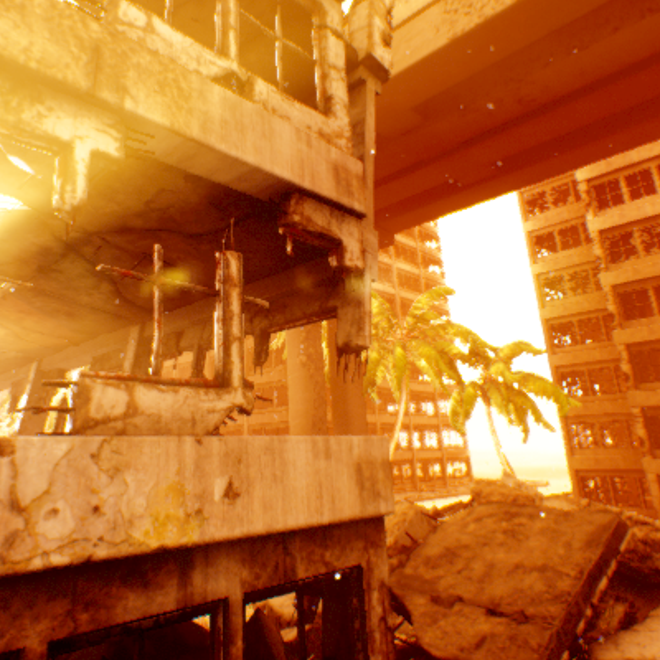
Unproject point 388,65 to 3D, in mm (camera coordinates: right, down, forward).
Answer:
(817, -3863, 7525)

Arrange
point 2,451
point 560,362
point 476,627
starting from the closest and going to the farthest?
point 2,451 < point 476,627 < point 560,362

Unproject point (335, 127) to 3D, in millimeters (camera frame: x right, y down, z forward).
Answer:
(41, -2305, 5858)

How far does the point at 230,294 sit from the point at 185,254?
9.32 feet

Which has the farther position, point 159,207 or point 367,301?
point 367,301

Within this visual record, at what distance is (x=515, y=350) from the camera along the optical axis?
23.4m

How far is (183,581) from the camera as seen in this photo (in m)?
3.53

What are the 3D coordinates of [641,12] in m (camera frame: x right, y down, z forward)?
(9.04, -9.46, 16.23)

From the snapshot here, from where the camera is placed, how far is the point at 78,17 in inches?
134

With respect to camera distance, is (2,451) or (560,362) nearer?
(2,451)

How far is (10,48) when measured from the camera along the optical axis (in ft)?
9.83

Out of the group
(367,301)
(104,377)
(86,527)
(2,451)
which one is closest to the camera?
(2,451)

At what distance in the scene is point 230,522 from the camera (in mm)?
3744

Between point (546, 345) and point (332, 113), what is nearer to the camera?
point (332, 113)

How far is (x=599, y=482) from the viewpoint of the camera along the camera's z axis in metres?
37.9

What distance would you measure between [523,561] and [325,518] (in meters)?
4.48

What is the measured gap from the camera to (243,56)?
7.13m

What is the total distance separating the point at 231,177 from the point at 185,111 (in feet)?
2.61

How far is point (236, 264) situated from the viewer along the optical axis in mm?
4360

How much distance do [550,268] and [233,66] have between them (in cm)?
3472

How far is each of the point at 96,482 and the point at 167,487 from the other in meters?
0.50

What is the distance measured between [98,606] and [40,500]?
763 millimetres

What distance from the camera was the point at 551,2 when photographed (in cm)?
1504
